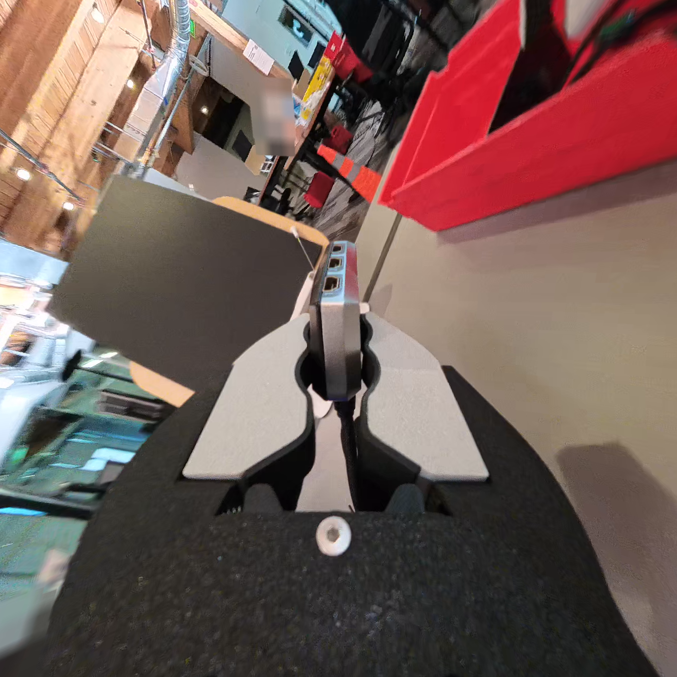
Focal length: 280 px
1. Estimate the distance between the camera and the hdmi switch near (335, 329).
9 centimeters
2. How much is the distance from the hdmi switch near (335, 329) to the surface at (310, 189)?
465 centimeters
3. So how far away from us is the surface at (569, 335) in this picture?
23 centimeters
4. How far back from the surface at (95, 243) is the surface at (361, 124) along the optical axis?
367 centimeters
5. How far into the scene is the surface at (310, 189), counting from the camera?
417 centimeters
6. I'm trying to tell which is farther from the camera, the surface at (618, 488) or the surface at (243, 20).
the surface at (243, 20)
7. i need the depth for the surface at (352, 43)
203 centimeters
